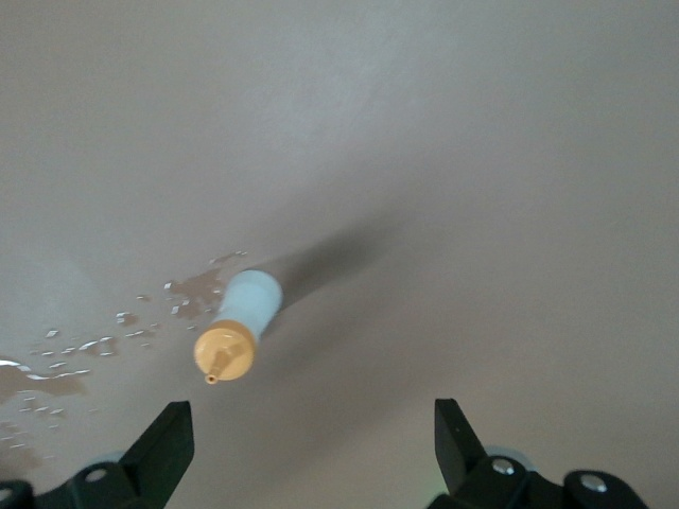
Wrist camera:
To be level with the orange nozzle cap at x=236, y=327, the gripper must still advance 8.5 inches.
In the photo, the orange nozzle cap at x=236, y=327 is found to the left of the gripper.
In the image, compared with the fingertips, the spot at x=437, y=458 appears lower.
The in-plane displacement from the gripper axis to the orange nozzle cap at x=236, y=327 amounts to 3.4 inches to the left and 1.2 inches down.
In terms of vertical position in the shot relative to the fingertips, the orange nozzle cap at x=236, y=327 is further up.
